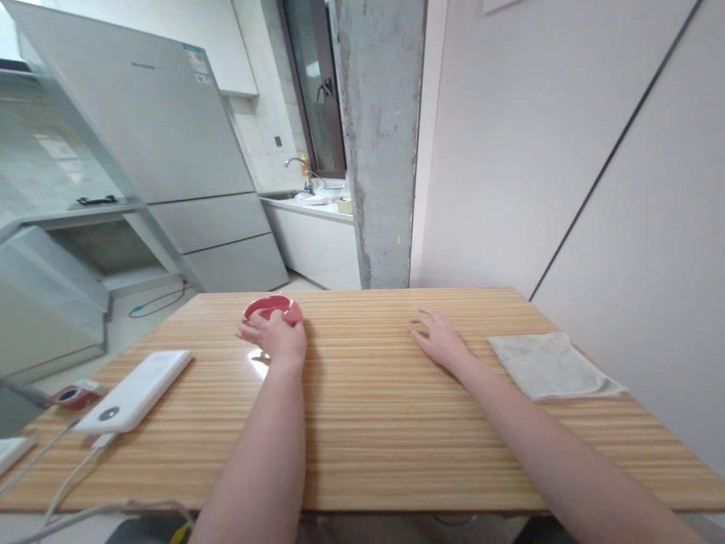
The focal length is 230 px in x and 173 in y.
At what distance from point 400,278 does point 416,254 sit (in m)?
0.143

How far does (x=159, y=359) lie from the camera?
0.429 m

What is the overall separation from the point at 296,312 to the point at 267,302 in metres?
0.069

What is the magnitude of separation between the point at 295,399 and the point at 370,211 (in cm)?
68.6

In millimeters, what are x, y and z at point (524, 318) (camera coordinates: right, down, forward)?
(359, 138, 501)

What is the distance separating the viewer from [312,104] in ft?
5.298

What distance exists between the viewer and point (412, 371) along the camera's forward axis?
401 mm

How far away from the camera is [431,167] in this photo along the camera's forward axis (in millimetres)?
601

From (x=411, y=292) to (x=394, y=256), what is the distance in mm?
277

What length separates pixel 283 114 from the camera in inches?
68.72

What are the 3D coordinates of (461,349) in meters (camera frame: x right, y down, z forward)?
(0.157, 0.162, 0.362)

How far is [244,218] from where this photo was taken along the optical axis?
54.72 inches

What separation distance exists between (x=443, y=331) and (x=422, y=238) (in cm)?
45.0

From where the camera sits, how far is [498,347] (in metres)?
0.408

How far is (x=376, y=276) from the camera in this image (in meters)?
0.984

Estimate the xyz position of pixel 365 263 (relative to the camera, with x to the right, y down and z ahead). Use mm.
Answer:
(13, -45, 974)

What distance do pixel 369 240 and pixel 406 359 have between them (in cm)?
57.4

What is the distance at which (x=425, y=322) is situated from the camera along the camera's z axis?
0.430 meters
